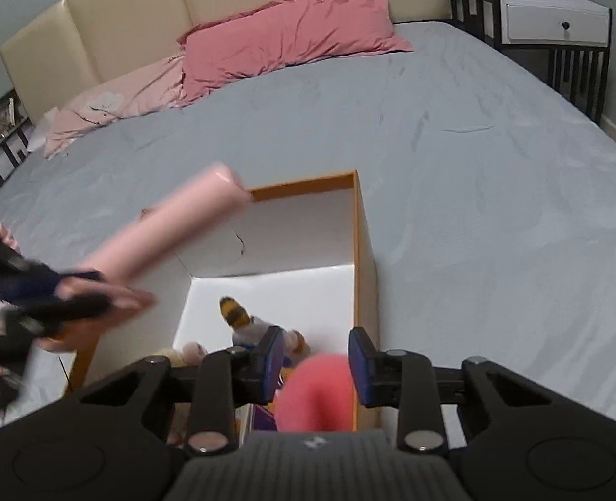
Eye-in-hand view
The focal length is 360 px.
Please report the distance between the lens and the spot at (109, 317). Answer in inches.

That's 6.1 inches.

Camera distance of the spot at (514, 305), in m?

0.310 meters or so.

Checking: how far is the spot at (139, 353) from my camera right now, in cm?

The camera is 30.5 centimeters from the spot at (139, 353).

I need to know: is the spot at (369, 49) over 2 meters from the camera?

Nope.

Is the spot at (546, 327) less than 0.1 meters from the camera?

Nope.

